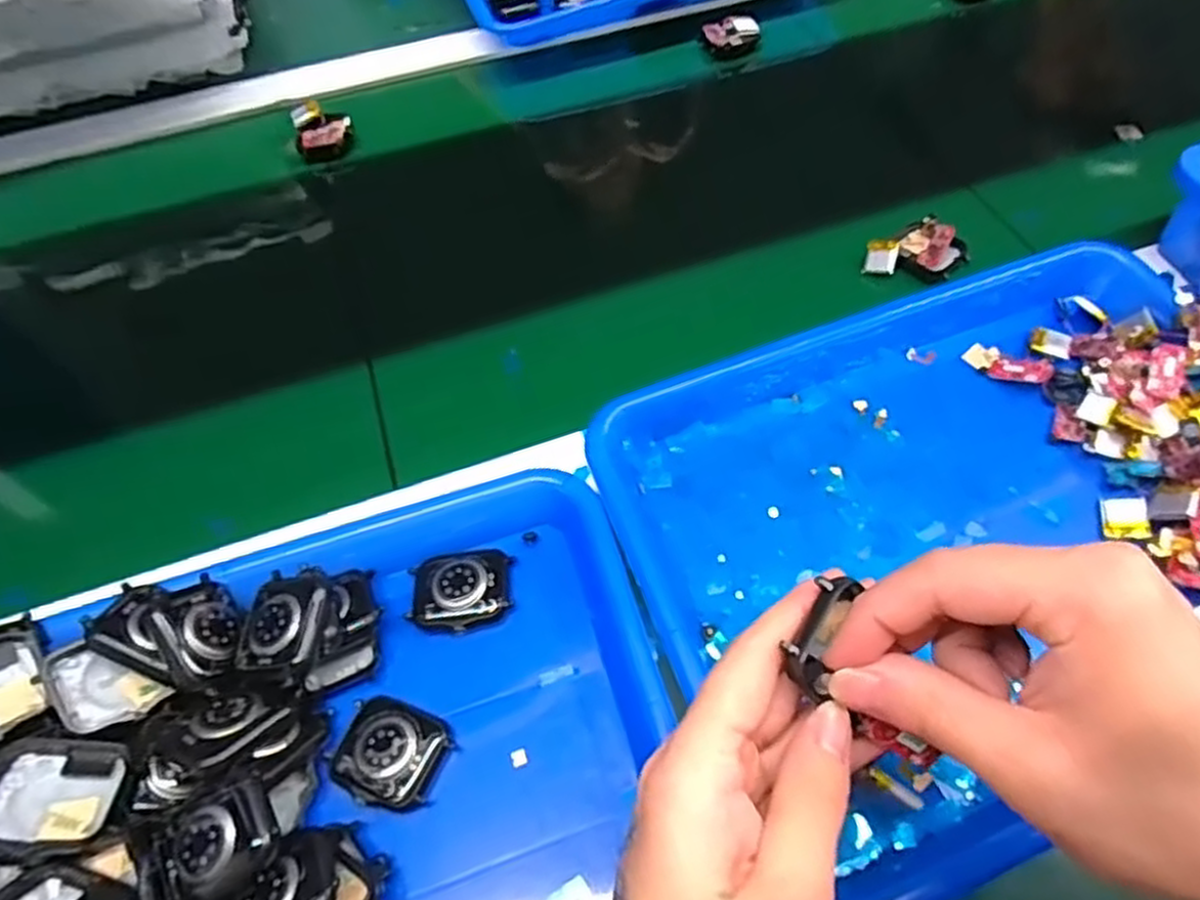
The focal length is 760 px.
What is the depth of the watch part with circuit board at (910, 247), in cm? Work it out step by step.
Edges: (862, 272), (956, 230)
True size ≈ 6.5 cm
Size in the image = √((956 - 862)² + (272 - 230)²) = 103 px
Depth = focal length · true size / size in the image = 760 · 6.5 / 103 = 48.0 cm
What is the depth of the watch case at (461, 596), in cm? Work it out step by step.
Edges: (413, 591), (511, 590)
True size ≈ 4.5 cm
Size in the image = √((511 - 413)² + (591 - 590)²) = 98 px
Depth = focal length · true size / size in the image = 760 · 4.5 / 98 = 34.9 cm
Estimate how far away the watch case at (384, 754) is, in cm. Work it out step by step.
Edges: (415, 707), (365, 803)
True size ≈ 4.4 cm
Size in the image = √((415 - 365)² + (803 - 707)²) = 108 px
Depth = focal length · true size / size in the image = 760 · 4.4 / 108 = 31.0 cm
